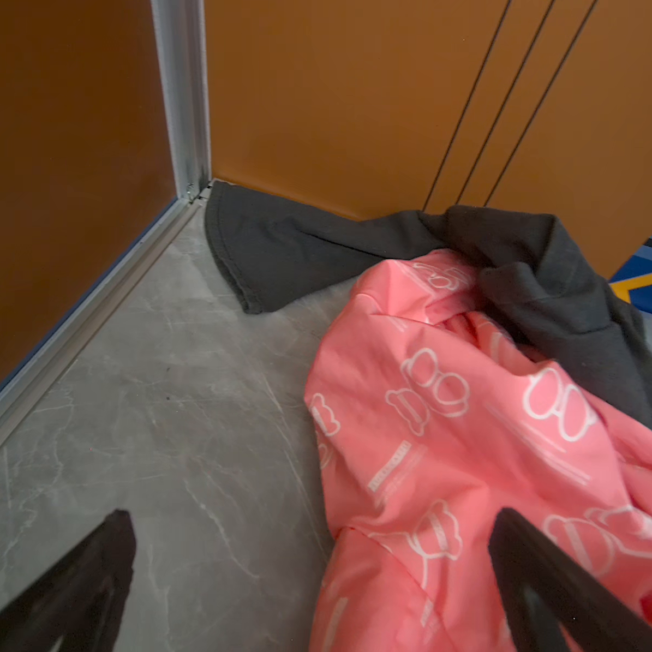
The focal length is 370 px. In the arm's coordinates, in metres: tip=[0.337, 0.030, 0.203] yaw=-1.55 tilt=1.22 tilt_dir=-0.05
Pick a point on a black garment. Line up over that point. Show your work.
Black garment: at (287, 249)
Where the gripper would land: (264, 622)
Offset right in the image ≈ -0.003 m
Offset up in the image ≈ 0.334 m
Image right, in the arm's axes = (cos(yaw), sin(yaw)) = (cos(-1.55), sin(-1.55)) = (0.021, -1.000)
Image up, in the arm's axes = (-sin(yaw), cos(yaw)) = (1.000, 0.021)
Move = offset right * image right + offset up * image up = -0.003 * (0.021, -1.000) + 0.334 * (1.000, 0.021) = (0.334, 0.010) m
Goal = tip + move = (0.337, 0.030) + (0.334, 0.010) = (0.671, 0.040) m
Length of the move = sqrt(0.334^2 + 0.010^2) = 0.334 m
Lined up already (within 0.02 m)? 0.334 >= 0.02, so no
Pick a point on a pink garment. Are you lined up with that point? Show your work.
Pink garment: at (458, 430)
Where the gripper would land: (264, 622)
Offset right in the image ≈ 0.092 m
Offset up in the image ≈ 0.068 m
Image right, in the arm's axes = (cos(yaw), sin(yaw)) = (cos(-1.55), sin(-1.55)) = (0.021, -1.000)
Image up, in the arm's axes = (-sin(yaw), cos(yaw)) = (1.000, 0.021)
Move = offset right * image right + offset up * image up = 0.092 * (0.021, -1.000) + 0.068 * (1.000, 0.021) = (0.070, -0.091) m
Goal = tip + move = (0.337, 0.030) + (0.070, -0.091) = (0.407, -0.061) m
Length of the move = sqrt(0.070^2 + (-0.091)^2) = 0.115 m
Lined up (within 0.02 m)? 0.115 >= 0.02, so no
